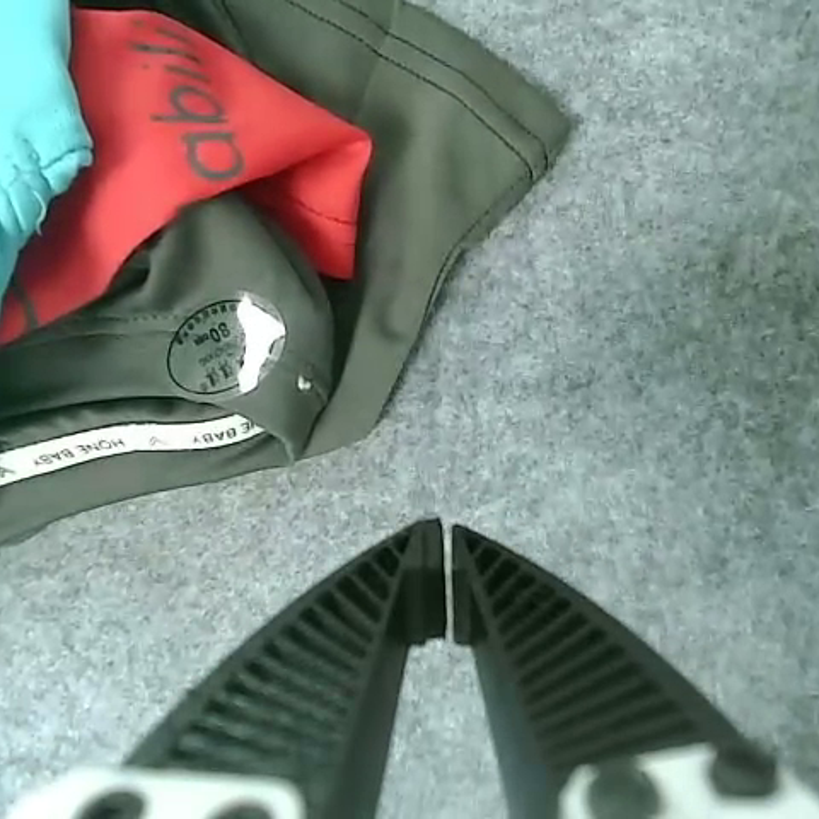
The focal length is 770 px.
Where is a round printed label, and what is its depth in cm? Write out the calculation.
Location: (220, 350)
Endpoints: (185, 319), (260, 374)
Size in pixels = √((260 − 185)² + (374 − 319)²) = 93 px
True size ≈ 2.3 cm
Depth = focal length × true size ÷ size in pixels = 770 × 2.3 ÷ 93 = 19.0 cm
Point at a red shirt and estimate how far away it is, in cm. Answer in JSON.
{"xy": [169, 190], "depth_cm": 17.1}
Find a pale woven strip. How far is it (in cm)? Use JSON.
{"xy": [101, 451], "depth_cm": 20.5}
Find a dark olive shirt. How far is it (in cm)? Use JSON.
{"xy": [391, 205], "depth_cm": 22.0}
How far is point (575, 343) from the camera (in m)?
0.225
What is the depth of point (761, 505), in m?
0.221
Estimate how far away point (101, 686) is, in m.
0.241
